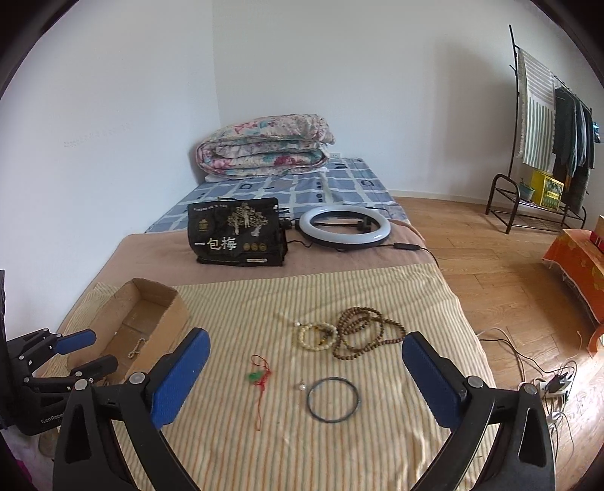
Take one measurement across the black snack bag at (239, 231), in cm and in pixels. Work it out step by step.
Physical size ≈ 15.2 cm
Edges: (239, 199), (239, 266)
Apparent size = 266 - 199 = 67 px
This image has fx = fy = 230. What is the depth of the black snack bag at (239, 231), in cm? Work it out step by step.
Distance from the camera = focal length * physical size / apparent size = 230 * 15.2 / 67 = 52.2 cm
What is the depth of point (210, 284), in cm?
47.2
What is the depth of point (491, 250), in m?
1.060
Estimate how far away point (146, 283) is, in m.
0.400
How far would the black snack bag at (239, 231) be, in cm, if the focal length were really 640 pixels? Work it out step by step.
Distance from the camera = focal length * physical size / apparent size = 640 * 15.2 / 67 = 145.2 cm
